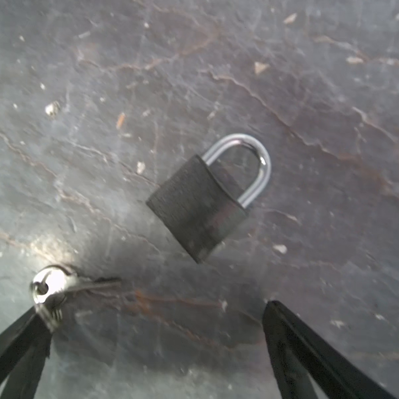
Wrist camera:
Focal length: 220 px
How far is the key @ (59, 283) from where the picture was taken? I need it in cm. 9
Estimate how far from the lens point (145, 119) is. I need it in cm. 10
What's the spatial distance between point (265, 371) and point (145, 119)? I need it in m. 0.12
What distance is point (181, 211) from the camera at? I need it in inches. 3
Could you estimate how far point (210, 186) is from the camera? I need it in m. 0.09
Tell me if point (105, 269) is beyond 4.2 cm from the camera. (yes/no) yes
